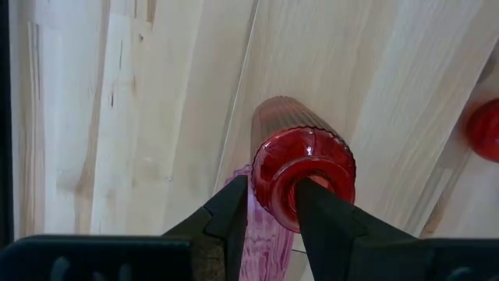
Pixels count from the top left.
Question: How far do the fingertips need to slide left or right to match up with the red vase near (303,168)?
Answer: 0.4 in right.

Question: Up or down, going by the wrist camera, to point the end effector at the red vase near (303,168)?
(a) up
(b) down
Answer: (a)

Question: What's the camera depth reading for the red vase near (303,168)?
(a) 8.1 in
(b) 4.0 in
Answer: (b)

